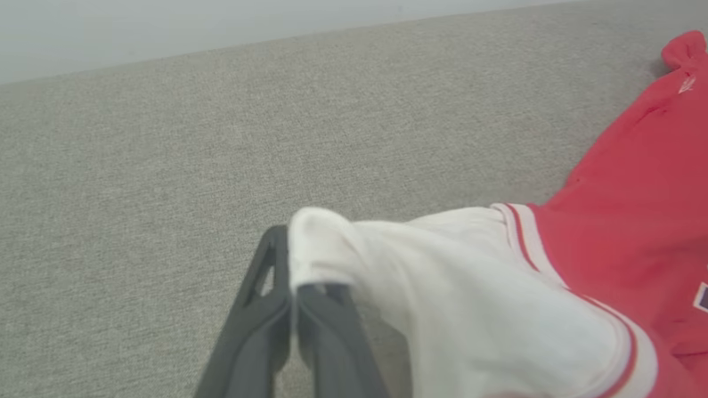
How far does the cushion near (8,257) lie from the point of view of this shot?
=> 21.2 centimeters.
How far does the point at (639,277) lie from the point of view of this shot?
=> 19.7 centimeters.
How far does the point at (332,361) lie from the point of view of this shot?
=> 6.7 centimeters.
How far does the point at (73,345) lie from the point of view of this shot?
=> 18.1 centimeters.
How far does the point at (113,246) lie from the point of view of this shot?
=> 22.0 centimeters.
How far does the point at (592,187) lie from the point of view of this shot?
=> 26.1 centimeters.
